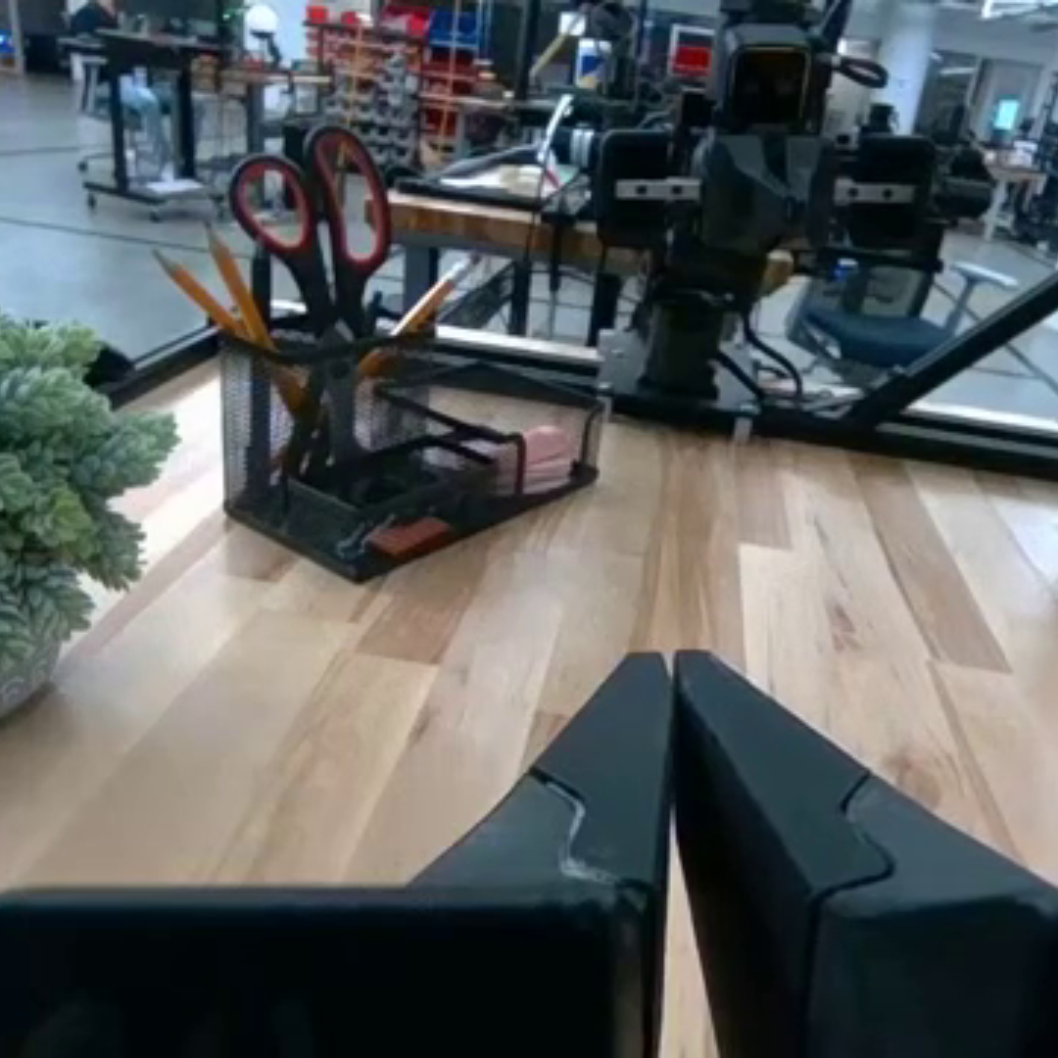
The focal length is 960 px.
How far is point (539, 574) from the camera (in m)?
0.491
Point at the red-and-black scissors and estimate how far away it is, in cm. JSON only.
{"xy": [289, 195], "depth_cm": 47.2}
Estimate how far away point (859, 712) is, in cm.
41.3
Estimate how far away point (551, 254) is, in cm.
166.5
